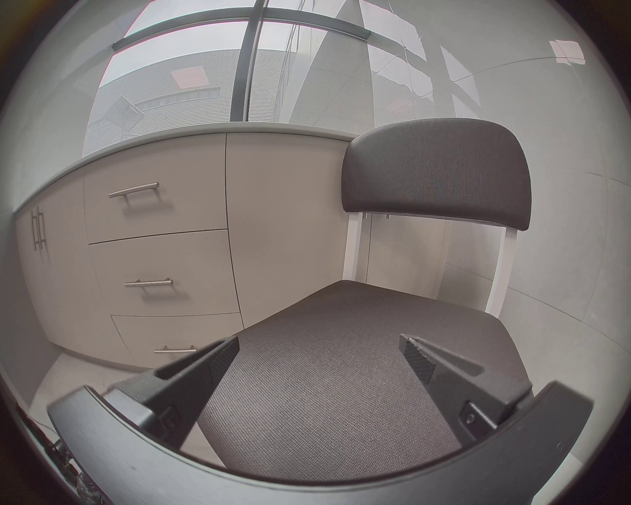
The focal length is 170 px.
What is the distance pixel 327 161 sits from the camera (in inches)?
15.27

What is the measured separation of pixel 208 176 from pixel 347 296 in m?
0.388

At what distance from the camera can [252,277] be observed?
0.409 meters

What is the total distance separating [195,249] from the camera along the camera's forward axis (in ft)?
1.141

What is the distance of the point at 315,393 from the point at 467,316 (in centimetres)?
27.3

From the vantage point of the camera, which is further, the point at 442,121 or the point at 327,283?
the point at 327,283

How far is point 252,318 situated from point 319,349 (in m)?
0.326

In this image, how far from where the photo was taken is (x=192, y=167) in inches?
11.74

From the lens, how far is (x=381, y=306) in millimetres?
271

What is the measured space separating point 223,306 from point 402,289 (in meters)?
0.590

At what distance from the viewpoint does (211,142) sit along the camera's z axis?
29.6 cm

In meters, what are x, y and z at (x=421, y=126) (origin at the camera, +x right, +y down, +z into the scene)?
(0.207, -0.250, 0.251)

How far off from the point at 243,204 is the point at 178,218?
0.158 meters

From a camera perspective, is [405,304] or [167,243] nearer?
[405,304]

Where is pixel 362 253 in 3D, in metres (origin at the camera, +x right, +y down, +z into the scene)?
(0.135, -0.001, 0.484)

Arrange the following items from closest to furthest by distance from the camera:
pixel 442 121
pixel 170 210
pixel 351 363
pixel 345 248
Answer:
pixel 351 363 → pixel 442 121 → pixel 170 210 → pixel 345 248

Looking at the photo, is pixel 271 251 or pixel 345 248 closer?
pixel 271 251

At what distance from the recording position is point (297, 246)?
0.424 meters

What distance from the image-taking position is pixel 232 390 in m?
0.116

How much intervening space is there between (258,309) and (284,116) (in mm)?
894

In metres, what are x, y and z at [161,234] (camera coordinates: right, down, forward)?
(-0.364, -0.045, 0.311)

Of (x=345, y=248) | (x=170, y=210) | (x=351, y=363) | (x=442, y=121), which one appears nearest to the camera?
(x=351, y=363)

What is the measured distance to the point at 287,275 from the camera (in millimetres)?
437
